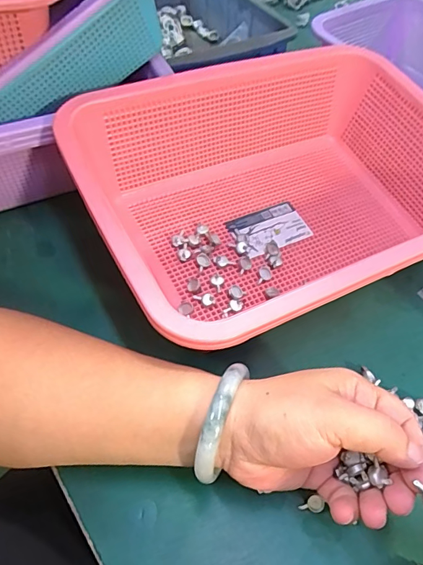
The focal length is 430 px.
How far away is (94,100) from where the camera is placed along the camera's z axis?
34.1 centimetres

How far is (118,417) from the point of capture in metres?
0.230

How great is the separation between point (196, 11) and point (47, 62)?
0.387 meters

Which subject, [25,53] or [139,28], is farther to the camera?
[139,28]

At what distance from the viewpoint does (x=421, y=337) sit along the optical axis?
1.112 feet

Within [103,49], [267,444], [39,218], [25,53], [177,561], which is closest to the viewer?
[267,444]

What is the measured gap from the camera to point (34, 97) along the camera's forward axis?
0.352m

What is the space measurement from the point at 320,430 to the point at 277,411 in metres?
0.023

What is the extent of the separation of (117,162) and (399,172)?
25.7 cm

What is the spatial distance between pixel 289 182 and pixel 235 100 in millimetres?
87

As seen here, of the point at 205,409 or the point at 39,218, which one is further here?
the point at 39,218

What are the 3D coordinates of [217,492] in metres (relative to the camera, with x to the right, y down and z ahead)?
(0.003, 0.133, 0.262)

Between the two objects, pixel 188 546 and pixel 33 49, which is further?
pixel 33 49

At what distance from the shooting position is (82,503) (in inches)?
10.04

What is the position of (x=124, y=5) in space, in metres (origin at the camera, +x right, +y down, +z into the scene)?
(-0.059, -0.191, 0.337)

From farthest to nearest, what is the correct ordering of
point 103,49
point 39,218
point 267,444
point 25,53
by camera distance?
point 39,218
point 103,49
point 25,53
point 267,444

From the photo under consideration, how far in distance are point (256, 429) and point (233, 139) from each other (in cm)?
29.4

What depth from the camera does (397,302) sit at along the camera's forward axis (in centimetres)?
36.0

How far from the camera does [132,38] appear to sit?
14.42 inches

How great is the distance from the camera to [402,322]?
0.347 m

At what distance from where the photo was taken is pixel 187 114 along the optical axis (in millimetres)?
382

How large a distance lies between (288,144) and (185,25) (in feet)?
0.980

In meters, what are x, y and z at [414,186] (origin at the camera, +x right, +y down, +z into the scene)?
(0.189, -0.087, 0.402)
